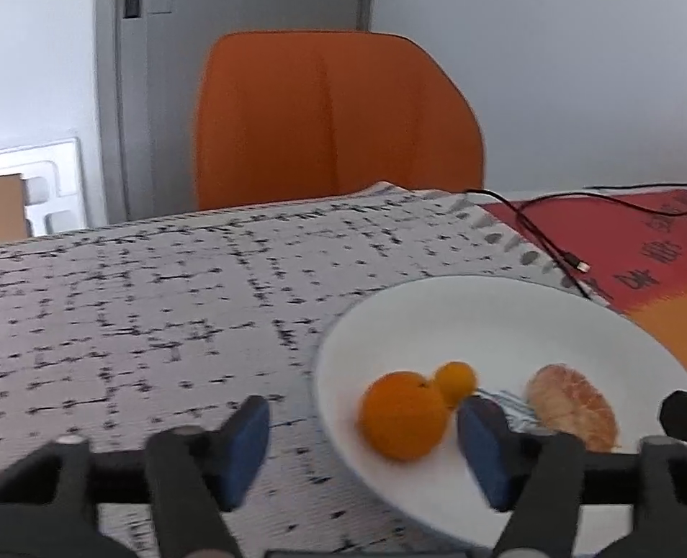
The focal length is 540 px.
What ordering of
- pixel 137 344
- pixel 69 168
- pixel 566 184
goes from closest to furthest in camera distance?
pixel 137 344
pixel 566 184
pixel 69 168

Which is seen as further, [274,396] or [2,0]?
[2,0]

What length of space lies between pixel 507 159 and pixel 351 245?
0.877 meters

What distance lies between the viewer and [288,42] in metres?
0.743

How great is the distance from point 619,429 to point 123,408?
266mm

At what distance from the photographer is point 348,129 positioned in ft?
2.638

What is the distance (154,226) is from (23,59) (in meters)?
1.262

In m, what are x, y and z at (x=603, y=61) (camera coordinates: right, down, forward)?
(0.487, -0.413, 0.867)

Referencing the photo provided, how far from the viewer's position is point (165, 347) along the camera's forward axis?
12.13 inches

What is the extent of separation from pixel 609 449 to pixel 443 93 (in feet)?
2.296

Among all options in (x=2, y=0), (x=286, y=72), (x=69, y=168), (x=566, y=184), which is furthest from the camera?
(x=69, y=168)

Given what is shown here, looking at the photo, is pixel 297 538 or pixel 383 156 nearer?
pixel 297 538

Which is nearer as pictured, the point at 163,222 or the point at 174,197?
the point at 163,222

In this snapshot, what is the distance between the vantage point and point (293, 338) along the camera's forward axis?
0.327m

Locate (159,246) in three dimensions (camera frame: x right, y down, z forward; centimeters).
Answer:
(-15.4, -2.7, 43.0)

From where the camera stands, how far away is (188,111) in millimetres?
1553

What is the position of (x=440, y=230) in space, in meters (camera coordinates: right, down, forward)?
(0.087, -0.044, 0.476)

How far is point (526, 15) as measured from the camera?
1.024 meters

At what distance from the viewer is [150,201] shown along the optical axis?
1628 mm

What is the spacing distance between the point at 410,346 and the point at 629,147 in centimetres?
78.9

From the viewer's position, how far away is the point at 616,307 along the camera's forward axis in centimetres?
39.5

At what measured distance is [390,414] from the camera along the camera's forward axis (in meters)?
0.231

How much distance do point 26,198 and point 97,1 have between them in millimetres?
621
